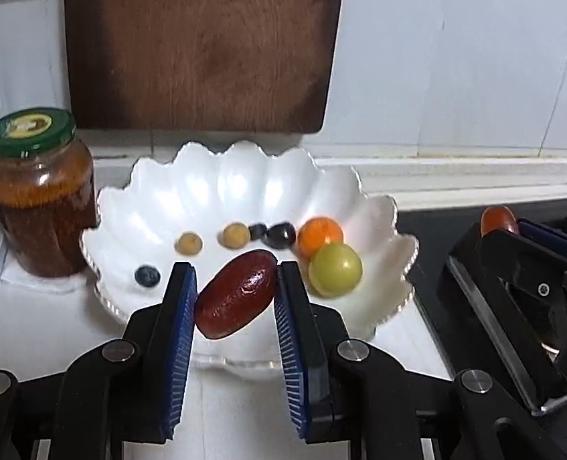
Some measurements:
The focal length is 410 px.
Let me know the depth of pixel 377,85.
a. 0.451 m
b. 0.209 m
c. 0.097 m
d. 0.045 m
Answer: a
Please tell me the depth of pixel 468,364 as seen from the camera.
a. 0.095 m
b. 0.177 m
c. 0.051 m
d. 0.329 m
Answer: d
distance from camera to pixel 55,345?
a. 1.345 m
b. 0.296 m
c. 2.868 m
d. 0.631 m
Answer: b
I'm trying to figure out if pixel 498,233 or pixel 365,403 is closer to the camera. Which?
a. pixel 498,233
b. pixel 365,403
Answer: b
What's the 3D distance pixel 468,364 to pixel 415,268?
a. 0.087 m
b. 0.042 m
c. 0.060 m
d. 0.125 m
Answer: d
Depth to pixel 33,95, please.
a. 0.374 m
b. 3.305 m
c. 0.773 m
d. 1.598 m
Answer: a
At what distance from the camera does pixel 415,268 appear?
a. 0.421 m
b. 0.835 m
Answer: a
